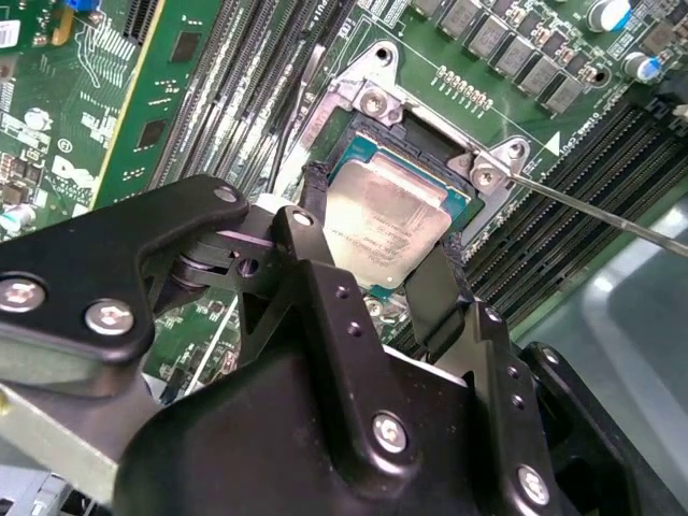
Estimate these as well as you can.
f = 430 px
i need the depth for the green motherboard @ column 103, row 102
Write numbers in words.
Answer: Fifteen centimetres
